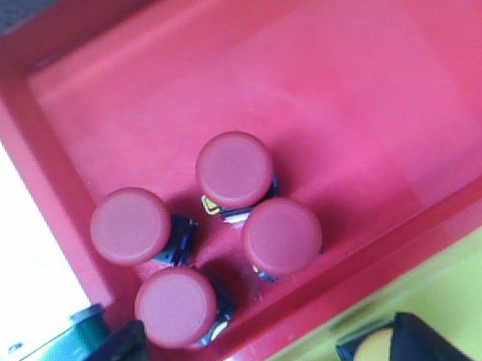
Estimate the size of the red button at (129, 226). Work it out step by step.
Real size: about 3.8 cm
Endpoints: (94, 244), (165, 208)
Size in the image = sqrt((165 - 94)^2 + (244 - 208)^2) = 80 px
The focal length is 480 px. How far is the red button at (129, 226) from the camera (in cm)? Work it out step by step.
Distance = focal length * real size / size in the image = 480 * 3.8 / 80 = 22.8 cm
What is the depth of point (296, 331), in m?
0.267
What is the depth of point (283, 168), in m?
0.309
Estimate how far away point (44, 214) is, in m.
0.281
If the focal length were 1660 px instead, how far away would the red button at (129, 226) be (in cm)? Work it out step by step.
Distance = focal length * real size / size in the image = 1660 * 3.8 / 80 = 78.8 cm
